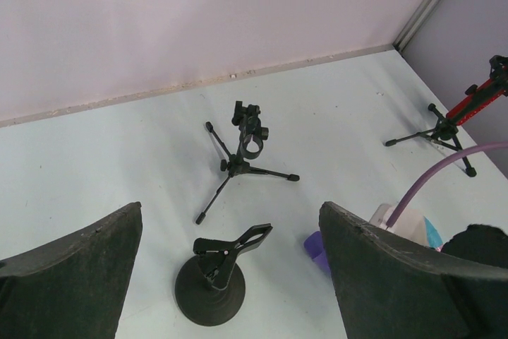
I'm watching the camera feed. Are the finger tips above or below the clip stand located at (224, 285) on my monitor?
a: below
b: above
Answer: b: above
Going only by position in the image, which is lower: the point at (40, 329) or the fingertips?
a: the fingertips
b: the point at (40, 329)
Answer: b: the point at (40, 329)
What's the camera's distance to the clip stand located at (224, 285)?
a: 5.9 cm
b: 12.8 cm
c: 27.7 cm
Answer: c: 27.7 cm
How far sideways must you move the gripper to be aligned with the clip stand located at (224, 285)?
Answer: left by 0.7 cm
